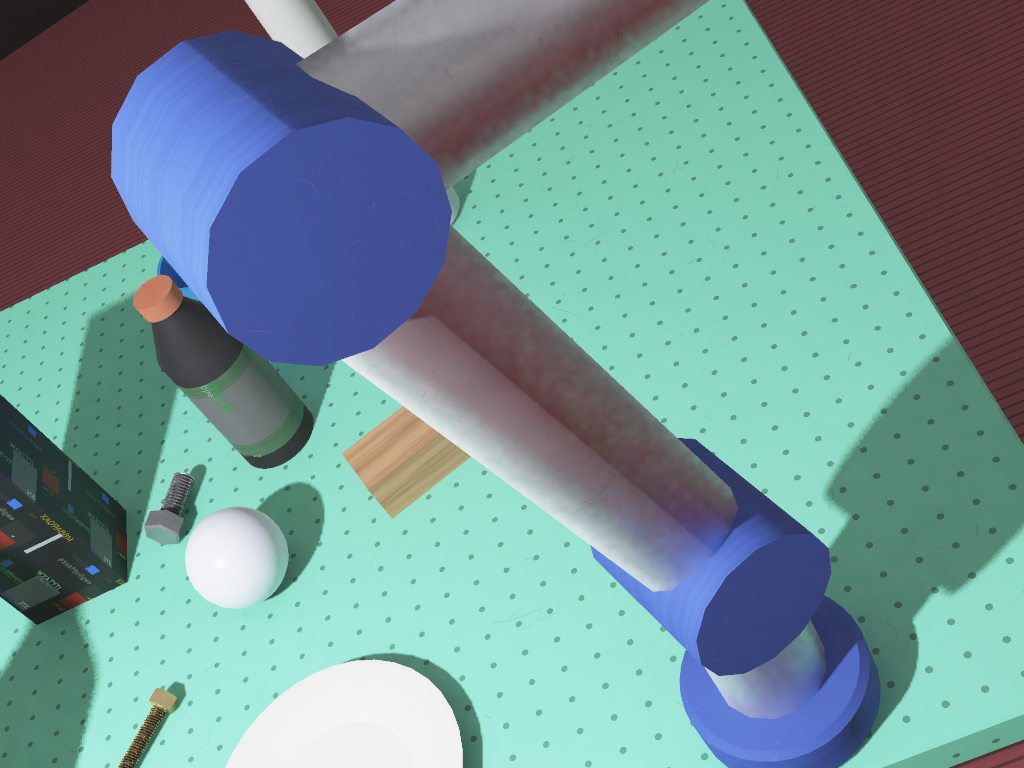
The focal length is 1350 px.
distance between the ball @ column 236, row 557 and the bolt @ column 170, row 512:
12.6cm
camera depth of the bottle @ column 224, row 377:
91.3cm
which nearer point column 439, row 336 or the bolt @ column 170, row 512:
point column 439, row 336
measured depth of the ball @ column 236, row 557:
85.7cm
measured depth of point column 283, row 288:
37.2cm
